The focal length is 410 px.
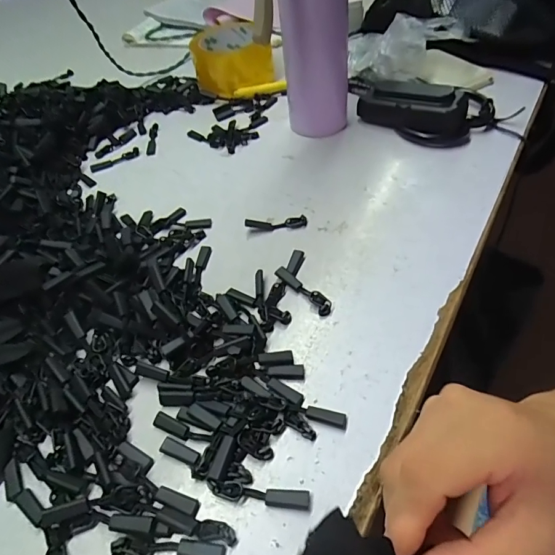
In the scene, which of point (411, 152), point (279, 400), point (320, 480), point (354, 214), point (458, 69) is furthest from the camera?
point (458, 69)

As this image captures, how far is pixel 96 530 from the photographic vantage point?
22.3cm

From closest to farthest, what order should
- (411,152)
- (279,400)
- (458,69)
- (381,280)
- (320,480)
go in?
1. (320,480)
2. (279,400)
3. (381,280)
4. (411,152)
5. (458,69)

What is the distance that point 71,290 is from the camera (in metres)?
0.310

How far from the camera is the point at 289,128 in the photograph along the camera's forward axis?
461mm

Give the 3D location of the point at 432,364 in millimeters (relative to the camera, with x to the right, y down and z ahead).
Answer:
(102, 57, 268)

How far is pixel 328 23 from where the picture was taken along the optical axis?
0.381m

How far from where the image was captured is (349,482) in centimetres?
22.5

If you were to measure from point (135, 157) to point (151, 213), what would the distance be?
10.9 cm

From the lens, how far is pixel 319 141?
0.445 meters

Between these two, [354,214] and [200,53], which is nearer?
[354,214]

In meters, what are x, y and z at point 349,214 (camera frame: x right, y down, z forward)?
(0.064, -0.056, 0.360)

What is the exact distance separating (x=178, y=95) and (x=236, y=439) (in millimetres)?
448

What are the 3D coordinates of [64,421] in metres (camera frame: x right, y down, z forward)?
(-0.132, 0.089, 0.253)

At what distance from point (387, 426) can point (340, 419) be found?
28mm

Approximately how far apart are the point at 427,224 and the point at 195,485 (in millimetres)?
262

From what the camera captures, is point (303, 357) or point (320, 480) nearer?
point (320, 480)

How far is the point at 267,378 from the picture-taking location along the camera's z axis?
265 millimetres

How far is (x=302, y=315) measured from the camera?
0.980ft

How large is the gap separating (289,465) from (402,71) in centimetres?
44.3

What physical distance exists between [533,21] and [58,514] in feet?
2.042

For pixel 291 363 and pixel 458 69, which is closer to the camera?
pixel 291 363

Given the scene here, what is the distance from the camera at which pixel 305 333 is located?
0.289 m
